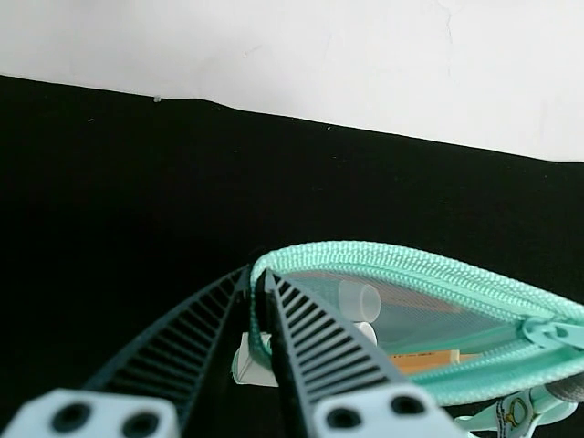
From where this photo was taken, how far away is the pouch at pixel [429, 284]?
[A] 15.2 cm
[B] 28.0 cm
[A]
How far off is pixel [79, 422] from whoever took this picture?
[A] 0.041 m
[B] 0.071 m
[B]
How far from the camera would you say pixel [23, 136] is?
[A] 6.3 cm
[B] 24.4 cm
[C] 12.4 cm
[B]
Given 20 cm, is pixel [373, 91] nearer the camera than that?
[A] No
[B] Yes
[A]
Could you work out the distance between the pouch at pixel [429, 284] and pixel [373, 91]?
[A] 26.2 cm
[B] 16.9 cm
[B]
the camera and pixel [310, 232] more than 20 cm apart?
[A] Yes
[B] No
[A]
